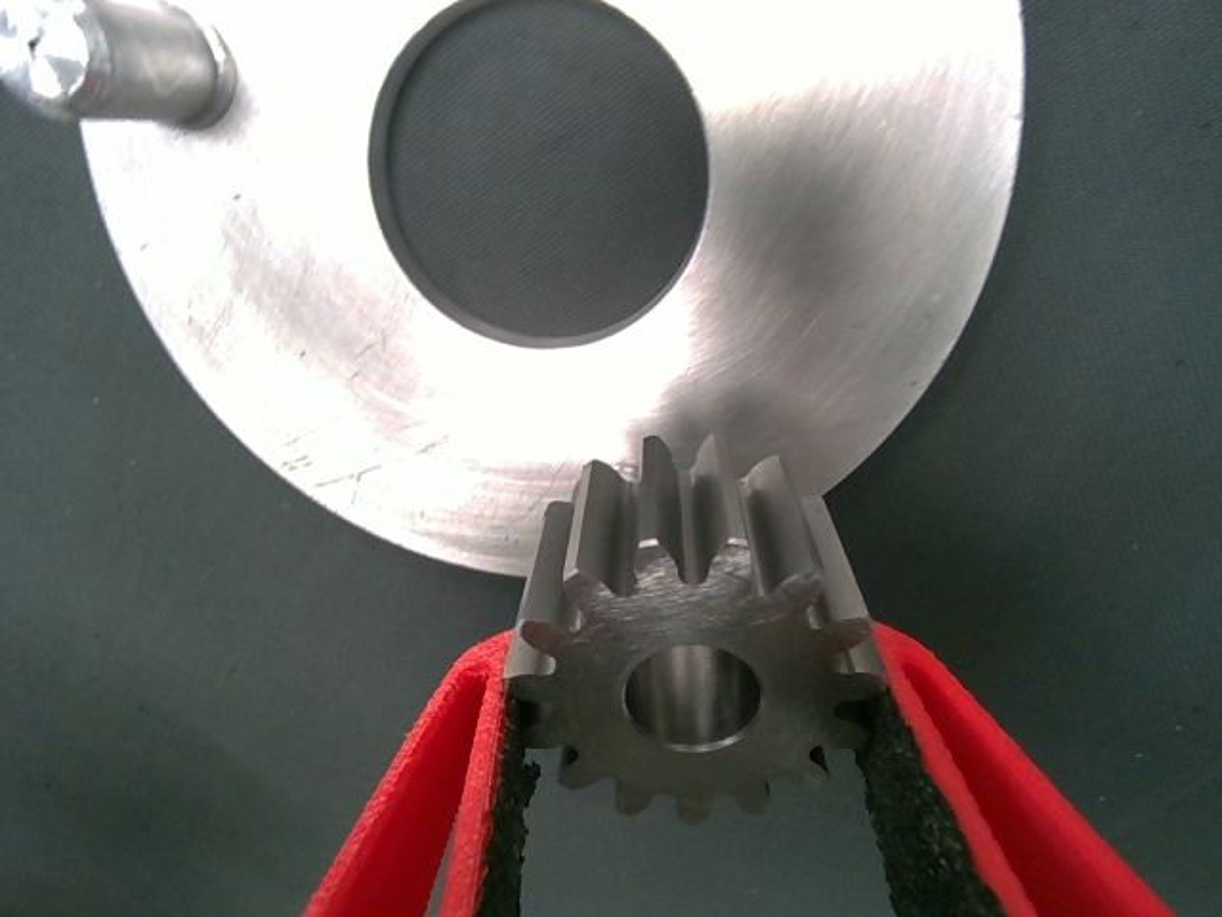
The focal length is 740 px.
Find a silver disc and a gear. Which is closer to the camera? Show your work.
Silver disc: pixel (863, 123), depth ≈ 10.2 cm
Gear: pixel (694, 640), depth ≈ 7.6 cm
Comparison: 7.6 < 10.2
Closer: gear
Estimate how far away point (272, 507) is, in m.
0.137
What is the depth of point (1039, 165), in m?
0.108
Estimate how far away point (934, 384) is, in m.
0.121
